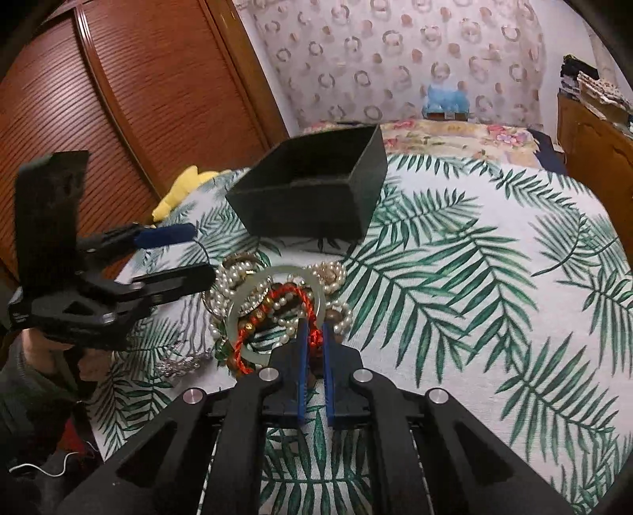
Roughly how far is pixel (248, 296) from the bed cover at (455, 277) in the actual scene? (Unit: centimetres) 14.8 centimetres.
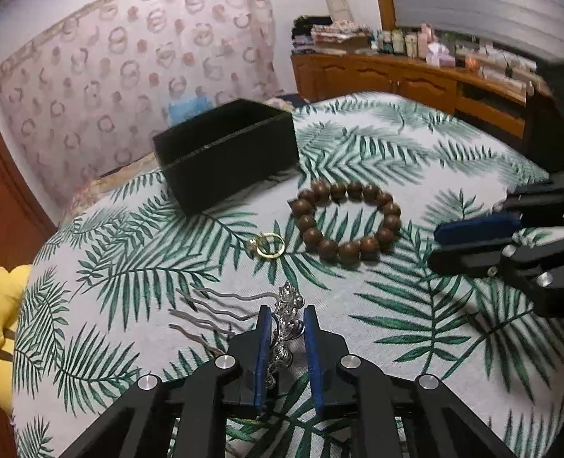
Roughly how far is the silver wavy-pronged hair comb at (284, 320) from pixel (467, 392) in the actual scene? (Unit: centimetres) 10.8 centimetres.
